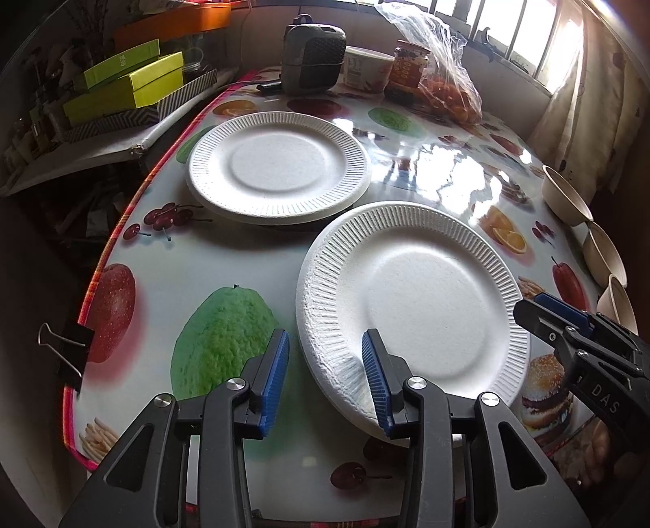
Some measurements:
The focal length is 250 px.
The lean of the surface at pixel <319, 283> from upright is 67°.
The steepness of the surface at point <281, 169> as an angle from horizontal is 4°.
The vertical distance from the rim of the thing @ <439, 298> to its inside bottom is 1.6 cm.
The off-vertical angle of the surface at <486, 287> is 66°.
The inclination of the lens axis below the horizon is 56°.
